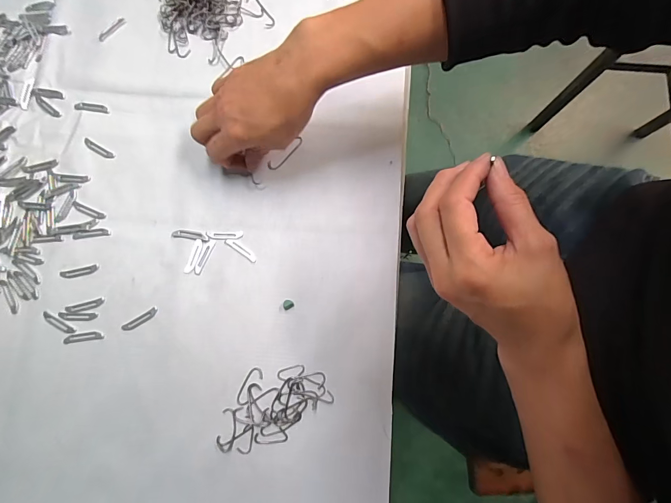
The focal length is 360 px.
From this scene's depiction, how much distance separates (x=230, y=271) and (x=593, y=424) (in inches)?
11.36

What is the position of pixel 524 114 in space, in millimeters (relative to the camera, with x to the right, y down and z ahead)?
(617, -448, 1168)

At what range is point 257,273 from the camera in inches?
13.17

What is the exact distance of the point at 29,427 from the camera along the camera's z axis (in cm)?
30.6

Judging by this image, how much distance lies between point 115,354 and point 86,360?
0.085ft

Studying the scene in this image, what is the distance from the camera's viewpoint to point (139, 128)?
0.362 metres

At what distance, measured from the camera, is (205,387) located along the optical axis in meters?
0.313

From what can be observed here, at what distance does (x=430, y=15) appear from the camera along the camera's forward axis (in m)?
0.238

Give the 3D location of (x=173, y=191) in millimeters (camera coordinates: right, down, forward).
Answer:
(-157, -59, 348)

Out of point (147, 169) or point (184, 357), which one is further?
point (147, 169)

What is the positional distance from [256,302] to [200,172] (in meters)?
0.140

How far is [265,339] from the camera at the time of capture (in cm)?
32.1

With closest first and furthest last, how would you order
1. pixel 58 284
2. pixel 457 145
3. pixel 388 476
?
pixel 388 476 → pixel 58 284 → pixel 457 145

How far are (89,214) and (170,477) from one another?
0.249 m

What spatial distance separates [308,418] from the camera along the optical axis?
1.013 feet

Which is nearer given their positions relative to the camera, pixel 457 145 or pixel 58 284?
pixel 58 284

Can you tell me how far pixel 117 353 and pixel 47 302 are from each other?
0.268 feet

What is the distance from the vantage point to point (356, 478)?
11.80 inches

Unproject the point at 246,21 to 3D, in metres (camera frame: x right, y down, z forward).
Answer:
(-0.096, -0.249, 0.387)

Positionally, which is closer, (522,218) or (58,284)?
(522,218)

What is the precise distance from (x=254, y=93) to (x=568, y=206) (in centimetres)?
32.3

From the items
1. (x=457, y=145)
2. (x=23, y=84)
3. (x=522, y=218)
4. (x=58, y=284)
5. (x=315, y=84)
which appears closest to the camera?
(x=522, y=218)

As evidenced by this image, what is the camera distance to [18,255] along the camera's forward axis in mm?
333
